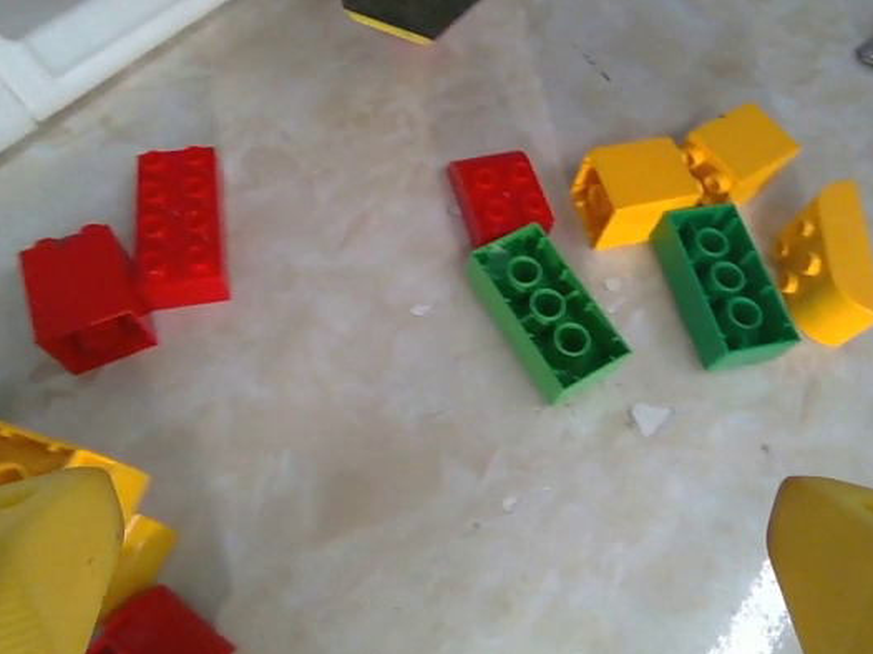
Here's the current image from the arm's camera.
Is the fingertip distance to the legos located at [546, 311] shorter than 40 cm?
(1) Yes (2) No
1

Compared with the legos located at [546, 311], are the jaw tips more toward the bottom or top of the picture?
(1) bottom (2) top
1

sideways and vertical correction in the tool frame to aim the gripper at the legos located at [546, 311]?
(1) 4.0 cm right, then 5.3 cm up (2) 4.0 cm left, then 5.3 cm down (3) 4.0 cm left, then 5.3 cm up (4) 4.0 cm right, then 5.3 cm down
4

